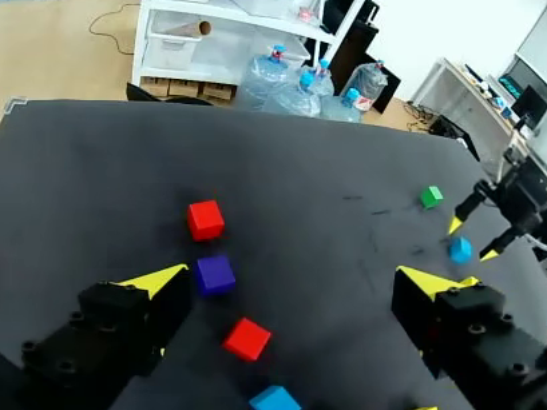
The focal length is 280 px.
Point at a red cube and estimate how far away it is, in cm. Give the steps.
Pixel: (205, 219)
Edges: (205, 200), (205, 241)
Span in the image = 241 − 200 = 41 px
Actual span ≈ 4.3 cm
Distance from the camera = focal length × actual span ÷ span in the image = 280 × 4.3 ÷ 41 = 29.4 cm
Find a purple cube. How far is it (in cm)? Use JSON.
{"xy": [213, 271], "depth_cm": 23.9}
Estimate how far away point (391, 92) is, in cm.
223.9
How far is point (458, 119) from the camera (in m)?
3.083
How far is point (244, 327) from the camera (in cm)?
21.5
